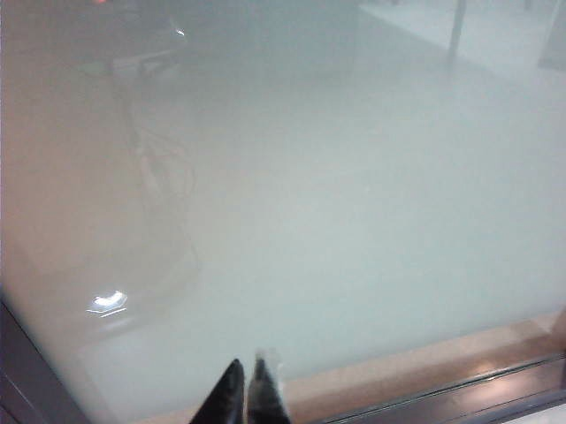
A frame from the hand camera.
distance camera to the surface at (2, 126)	252 mm
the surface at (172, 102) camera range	260 mm
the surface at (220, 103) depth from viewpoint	265 mm
